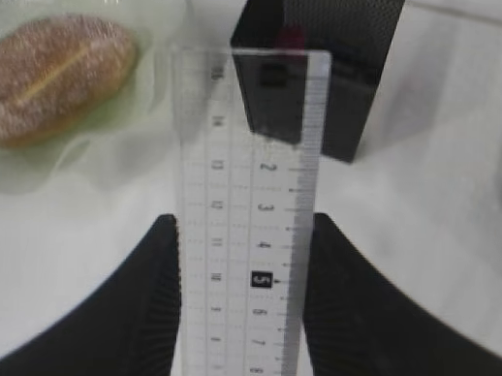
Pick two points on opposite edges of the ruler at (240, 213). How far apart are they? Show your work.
Physical size ≈ 2.9 cm
Opposite edges: (178, 213), (312, 213)
Apparent size = 312 - 178 = 134 px
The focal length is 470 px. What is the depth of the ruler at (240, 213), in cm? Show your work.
Distance from the camera = focal length · physical size / apparent size = 470 · 2.9 / 134 = 10.2 cm
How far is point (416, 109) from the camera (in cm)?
31.5
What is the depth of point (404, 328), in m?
0.071
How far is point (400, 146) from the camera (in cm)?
30.7
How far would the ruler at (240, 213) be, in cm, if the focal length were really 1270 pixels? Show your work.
Distance from the camera = focal length · physical size / apparent size = 1270 · 2.9 / 134 = 27.5 cm
